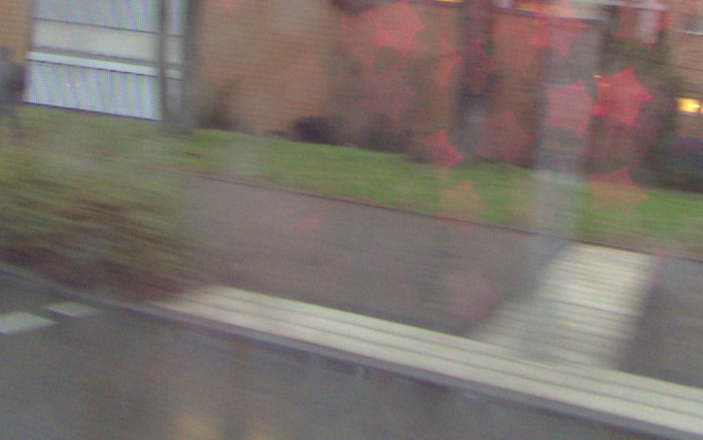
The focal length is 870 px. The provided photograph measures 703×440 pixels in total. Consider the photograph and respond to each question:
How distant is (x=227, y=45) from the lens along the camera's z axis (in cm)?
2822

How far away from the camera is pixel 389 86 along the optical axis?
25962mm

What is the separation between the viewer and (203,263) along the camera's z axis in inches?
318

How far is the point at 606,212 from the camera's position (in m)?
14.3

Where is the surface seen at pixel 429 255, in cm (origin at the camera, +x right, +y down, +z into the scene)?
(87, 37, 967)

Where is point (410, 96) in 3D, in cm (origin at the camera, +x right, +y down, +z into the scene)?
(192, -380, 2756)

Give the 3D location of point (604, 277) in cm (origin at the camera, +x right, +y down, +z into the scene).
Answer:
(272, 58, 933)

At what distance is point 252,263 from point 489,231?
4308mm

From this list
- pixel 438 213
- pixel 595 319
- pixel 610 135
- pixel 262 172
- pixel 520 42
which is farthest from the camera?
pixel 520 42

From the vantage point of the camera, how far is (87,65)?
29.1 metres

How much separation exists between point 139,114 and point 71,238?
75.2ft

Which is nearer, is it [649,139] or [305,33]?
[649,139]

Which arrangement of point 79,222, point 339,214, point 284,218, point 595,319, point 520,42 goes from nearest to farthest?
point 79,222 → point 595,319 → point 284,218 → point 339,214 → point 520,42

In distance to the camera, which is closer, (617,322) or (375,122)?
(617,322)

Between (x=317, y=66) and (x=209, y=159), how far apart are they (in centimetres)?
1228

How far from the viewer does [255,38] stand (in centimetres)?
2806

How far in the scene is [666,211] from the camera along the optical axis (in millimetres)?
15642

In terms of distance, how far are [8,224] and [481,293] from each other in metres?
4.19

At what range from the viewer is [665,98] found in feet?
73.6

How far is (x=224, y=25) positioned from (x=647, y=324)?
74.8 feet

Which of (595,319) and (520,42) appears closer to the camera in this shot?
(595,319)

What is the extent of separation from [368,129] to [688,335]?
18.3 metres

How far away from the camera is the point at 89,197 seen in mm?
7348
